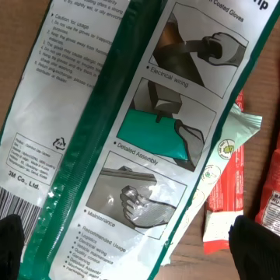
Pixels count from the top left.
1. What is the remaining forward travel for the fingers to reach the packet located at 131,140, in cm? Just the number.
6.4
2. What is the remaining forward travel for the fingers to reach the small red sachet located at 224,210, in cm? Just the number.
7.2
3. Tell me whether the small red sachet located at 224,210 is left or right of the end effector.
right
